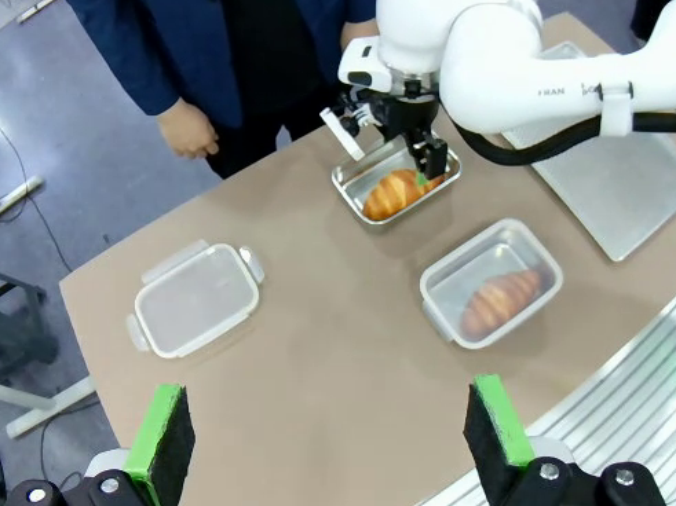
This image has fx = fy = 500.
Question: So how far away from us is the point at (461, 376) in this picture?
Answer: That's 682 mm.

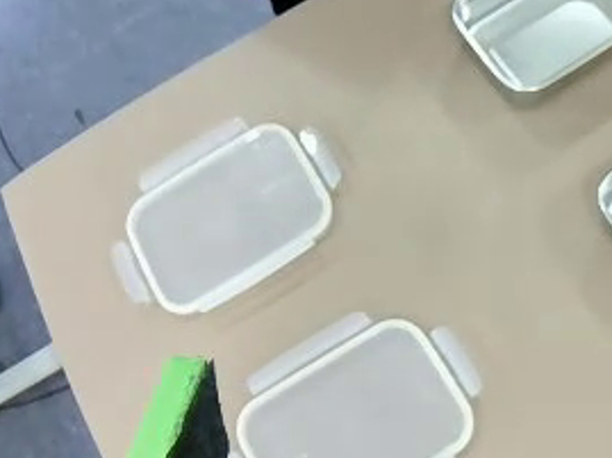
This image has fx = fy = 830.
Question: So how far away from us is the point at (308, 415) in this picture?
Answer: That's 710 mm.

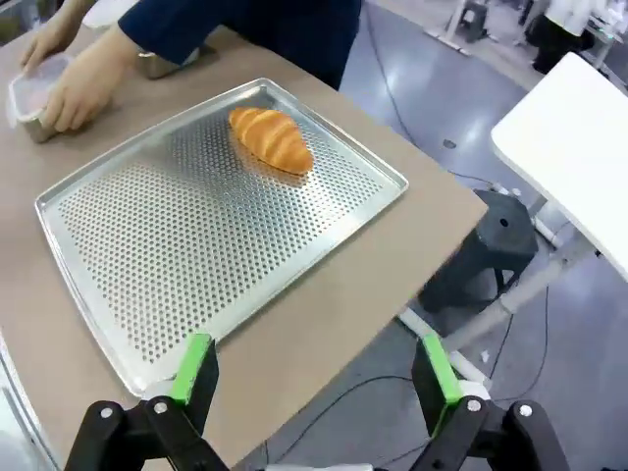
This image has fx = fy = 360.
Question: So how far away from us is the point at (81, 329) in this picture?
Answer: That's 304 mm.

